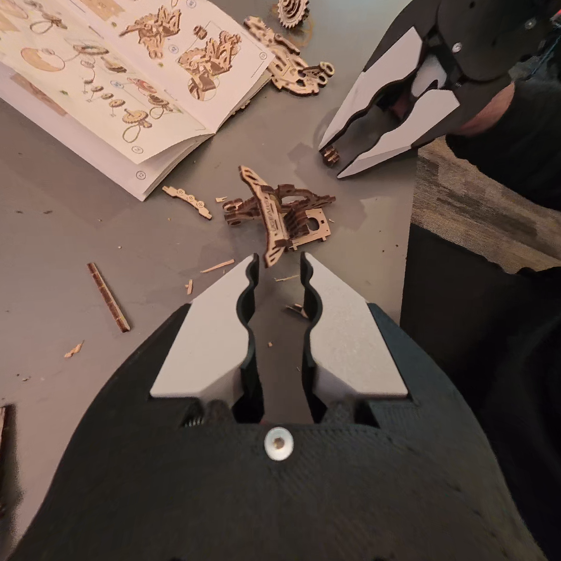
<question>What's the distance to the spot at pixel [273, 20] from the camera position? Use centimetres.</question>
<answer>Around 24.5 centimetres.</answer>
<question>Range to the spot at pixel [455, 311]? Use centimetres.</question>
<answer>Roughly 25.7 centimetres.</answer>
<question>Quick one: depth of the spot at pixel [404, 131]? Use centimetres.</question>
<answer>19.8 centimetres from the camera.</answer>
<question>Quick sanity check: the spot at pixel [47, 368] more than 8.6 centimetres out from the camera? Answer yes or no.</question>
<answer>Yes</answer>
